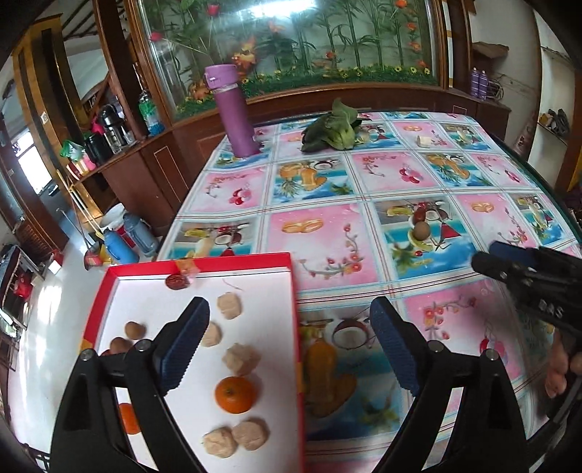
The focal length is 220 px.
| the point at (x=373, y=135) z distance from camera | 44.6 cm |
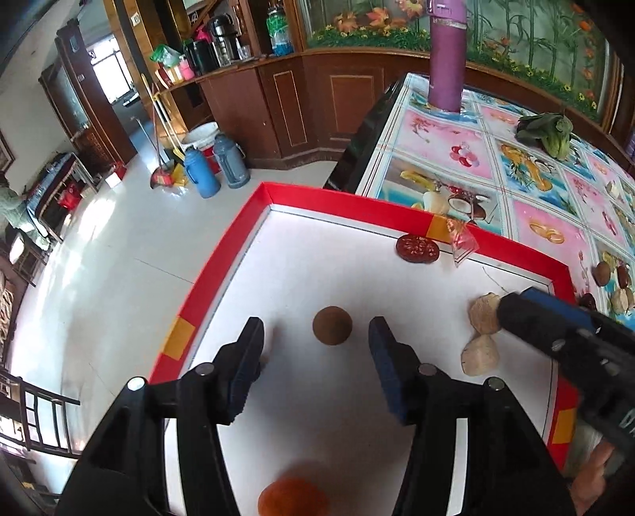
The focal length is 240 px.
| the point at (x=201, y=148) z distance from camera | 130.3 cm |
